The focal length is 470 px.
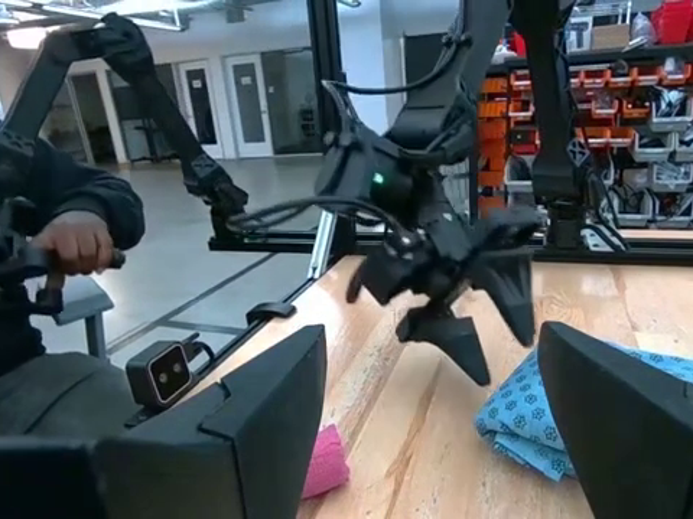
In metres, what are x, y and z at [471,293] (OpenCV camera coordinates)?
(0.166, 0.045, 0.604)

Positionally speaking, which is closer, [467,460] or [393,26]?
[467,460]

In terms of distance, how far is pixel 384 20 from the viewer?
14.637 feet

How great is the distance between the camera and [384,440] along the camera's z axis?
14.32 inches

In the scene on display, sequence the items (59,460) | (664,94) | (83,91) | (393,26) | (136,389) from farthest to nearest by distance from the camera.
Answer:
1. (83,91)
2. (393,26)
3. (664,94)
4. (136,389)
5. (59,460)

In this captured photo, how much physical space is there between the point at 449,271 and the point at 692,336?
28.5 centimetres

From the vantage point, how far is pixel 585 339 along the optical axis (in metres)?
0.088

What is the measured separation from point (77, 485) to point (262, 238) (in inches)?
34.06

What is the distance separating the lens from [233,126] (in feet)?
16.919

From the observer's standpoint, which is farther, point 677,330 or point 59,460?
point 677,330

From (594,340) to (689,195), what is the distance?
2.346 metres

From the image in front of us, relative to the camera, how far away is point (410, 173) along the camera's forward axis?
0.406 meters

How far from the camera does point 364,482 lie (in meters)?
0.327

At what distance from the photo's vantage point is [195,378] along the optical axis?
0.469 metres

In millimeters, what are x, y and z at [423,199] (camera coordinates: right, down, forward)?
(71, -54, 417)

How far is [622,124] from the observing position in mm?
1980

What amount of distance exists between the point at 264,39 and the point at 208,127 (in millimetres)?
1105

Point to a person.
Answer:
(78, 242)
